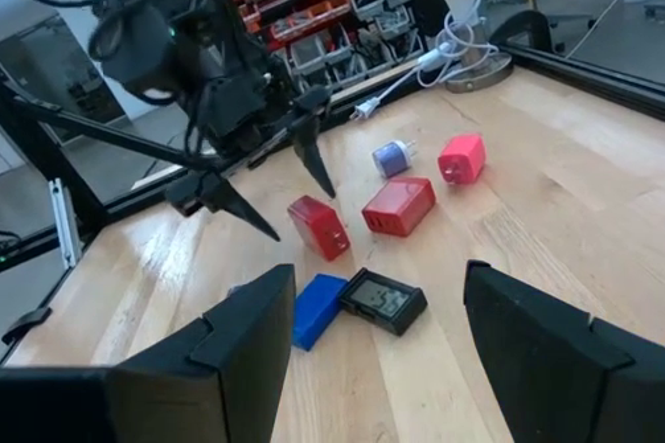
(1) how much distance between gripper fingers and the dark blue block at (316, 303)
Solution: 23.2 centimeters.
